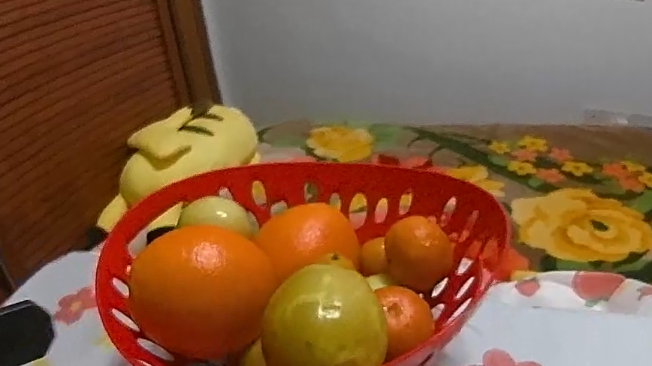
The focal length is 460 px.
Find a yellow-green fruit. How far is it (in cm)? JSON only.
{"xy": [324, 321], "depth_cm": 18.6}
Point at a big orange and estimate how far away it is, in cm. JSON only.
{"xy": [203, 283], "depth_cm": 23.0}
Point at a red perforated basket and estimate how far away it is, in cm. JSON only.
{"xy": [378, 196], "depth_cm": 35.1}
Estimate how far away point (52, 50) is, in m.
0.771
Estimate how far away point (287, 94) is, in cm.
220.3
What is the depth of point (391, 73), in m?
1.991
